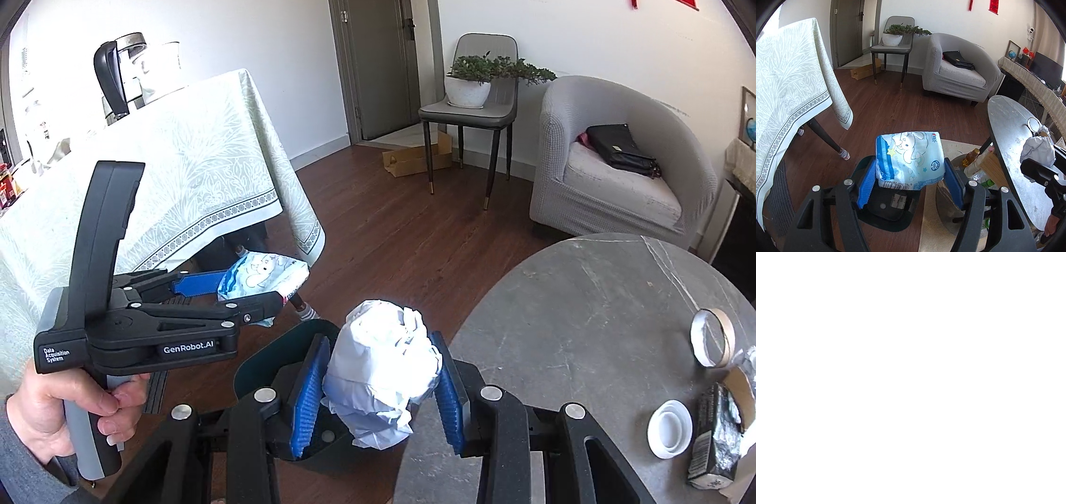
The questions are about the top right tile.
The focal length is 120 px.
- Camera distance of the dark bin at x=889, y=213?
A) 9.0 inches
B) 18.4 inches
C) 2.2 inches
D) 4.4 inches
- B
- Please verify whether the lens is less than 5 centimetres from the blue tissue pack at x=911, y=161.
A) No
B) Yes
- A
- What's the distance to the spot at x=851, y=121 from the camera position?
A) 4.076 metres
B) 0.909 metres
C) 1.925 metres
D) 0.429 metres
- D
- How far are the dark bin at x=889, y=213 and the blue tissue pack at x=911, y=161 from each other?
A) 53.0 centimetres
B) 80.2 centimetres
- A
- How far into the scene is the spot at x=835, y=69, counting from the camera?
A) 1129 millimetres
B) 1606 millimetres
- B
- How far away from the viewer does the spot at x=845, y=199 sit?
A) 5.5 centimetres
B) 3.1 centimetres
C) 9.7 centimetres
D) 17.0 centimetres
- A
